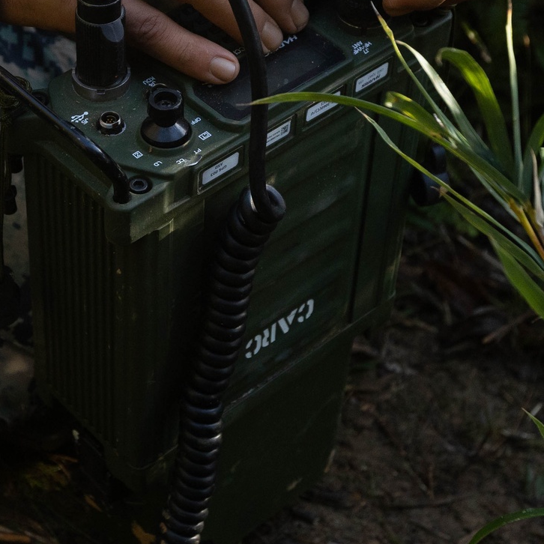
**Question:** Width of the green radio body please. A rough figure will do.
**Answer:** 7 inches

